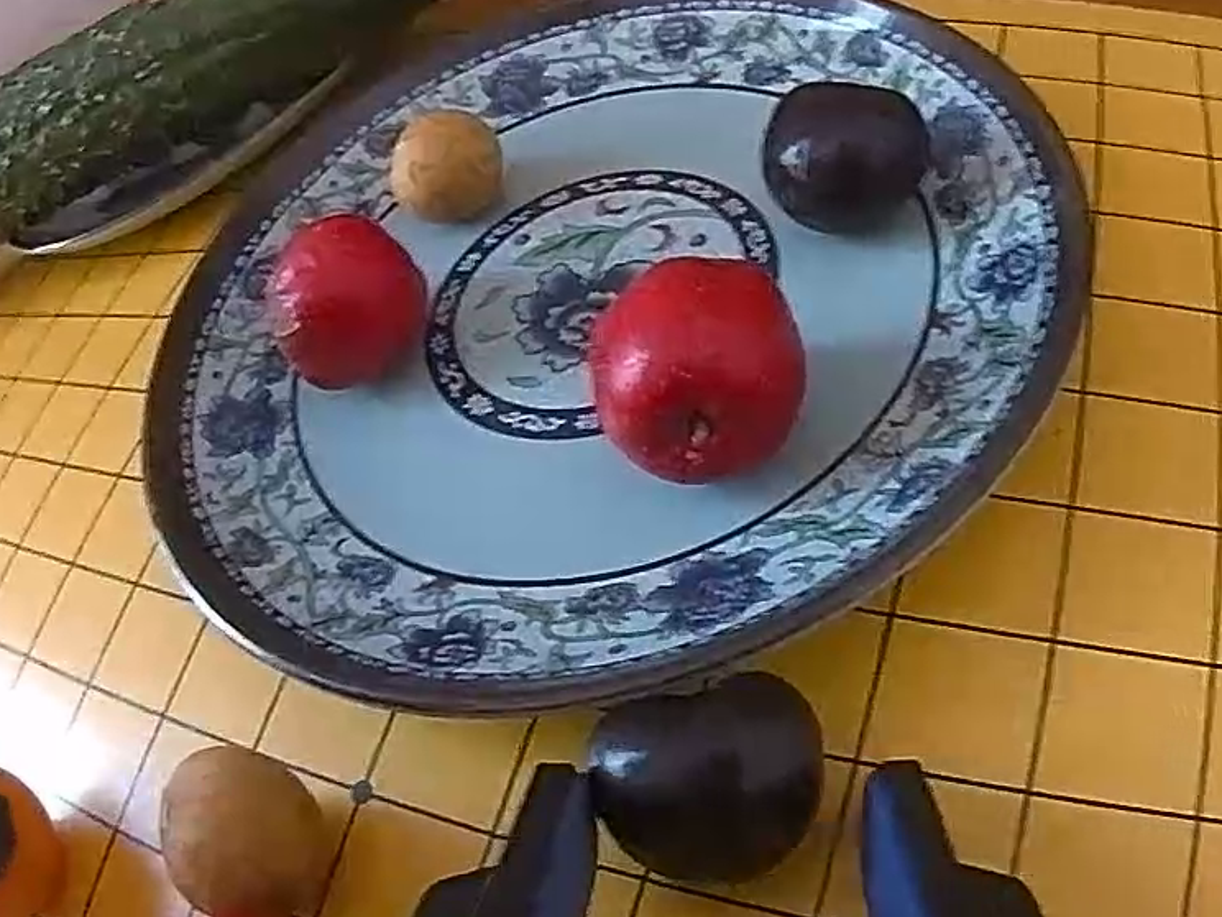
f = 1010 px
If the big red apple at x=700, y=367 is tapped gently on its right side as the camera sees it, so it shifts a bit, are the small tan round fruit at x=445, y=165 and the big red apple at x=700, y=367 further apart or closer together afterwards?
Closer together.
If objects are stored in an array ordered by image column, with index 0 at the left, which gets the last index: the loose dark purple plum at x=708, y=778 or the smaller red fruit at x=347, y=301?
The loose dark purple plum.
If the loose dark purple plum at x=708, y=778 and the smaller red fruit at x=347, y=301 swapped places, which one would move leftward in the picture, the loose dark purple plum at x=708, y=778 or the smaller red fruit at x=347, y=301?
The loose dark purple plum.
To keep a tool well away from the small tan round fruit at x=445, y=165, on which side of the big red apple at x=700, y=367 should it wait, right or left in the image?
Right.
